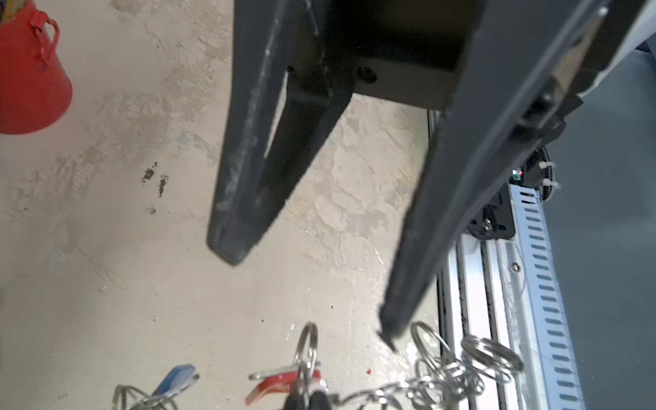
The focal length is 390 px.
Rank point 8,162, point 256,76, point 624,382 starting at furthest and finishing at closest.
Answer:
point 624,382
point 8,162
point 256,76

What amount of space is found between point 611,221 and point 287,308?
420 millimetres

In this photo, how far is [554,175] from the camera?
1.698 feet

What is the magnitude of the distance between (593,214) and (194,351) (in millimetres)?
487

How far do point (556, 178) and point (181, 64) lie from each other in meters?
0.491

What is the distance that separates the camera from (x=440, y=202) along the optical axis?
0.238ft

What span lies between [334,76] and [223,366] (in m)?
0.276

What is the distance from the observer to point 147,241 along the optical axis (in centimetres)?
35.5

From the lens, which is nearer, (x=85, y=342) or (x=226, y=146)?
(x=226, y=146)

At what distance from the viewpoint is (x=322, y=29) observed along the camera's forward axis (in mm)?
110

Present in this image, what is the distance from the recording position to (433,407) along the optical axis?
1.171 ft

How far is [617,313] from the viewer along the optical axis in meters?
0.447

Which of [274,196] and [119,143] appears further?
[119,143]

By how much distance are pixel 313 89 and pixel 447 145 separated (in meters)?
0.064

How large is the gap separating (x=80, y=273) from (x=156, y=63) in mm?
245

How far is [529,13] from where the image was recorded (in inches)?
2.80

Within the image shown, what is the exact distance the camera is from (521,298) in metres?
0.424

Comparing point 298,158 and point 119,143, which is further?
point 119,143

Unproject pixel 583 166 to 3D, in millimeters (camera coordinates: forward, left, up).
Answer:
(535, -336, 49)

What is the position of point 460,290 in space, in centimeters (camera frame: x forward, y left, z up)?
(42.0, -13.7, -8.3)

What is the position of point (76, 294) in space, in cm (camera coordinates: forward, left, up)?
(32.1, 21.6, -7.1)

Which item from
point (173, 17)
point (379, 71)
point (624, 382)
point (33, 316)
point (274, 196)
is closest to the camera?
point (274, 196)

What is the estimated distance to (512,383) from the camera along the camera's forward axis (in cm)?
38.5
